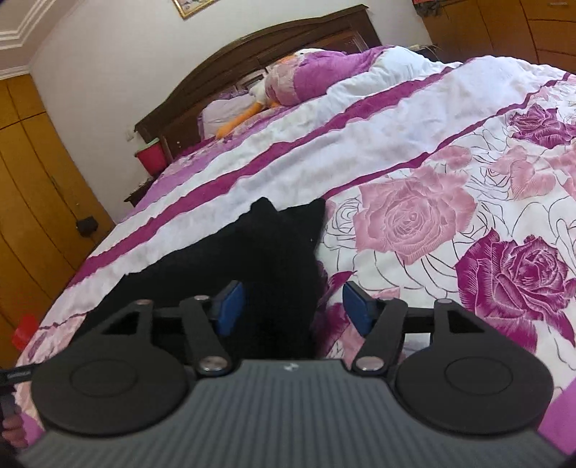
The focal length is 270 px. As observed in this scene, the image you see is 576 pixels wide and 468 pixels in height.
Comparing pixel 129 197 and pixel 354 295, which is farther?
pixel 129 197

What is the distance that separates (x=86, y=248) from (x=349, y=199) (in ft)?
8.492

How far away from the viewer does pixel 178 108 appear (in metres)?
1.888

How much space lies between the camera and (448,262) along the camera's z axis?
0.513 ft

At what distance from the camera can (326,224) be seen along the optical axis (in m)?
0.255

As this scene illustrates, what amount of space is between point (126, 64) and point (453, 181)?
252.6cm

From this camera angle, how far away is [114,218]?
2409 millimetres

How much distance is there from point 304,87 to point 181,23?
1570 mm

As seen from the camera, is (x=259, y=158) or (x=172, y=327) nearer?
(x=172, y=327)

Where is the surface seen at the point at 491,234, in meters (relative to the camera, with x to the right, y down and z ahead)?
(0.142, 0.008, 0.152)

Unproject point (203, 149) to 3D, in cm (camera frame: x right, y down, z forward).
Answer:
(-54.0, -44.6, 153.1)

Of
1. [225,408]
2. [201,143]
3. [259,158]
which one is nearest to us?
[225,408]

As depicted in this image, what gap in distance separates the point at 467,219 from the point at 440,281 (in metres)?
0.061

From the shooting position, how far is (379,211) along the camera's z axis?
233 mm

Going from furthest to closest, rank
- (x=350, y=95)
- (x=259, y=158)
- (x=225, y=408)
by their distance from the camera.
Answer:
(x=350, y=95) > (x=259, y=158) > (x=225, y=408)

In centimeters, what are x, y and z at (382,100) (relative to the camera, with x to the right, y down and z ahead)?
(19.0, -25.6, 50.0)

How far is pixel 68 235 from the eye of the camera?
1.776 metres

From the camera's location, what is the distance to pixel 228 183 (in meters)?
0.546

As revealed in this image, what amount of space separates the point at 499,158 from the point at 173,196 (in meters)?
0.847

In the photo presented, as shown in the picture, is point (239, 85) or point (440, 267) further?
point (239, 85)

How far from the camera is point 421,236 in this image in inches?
7.35

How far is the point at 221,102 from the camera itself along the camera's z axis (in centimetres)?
178.9

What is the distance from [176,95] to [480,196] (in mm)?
2219
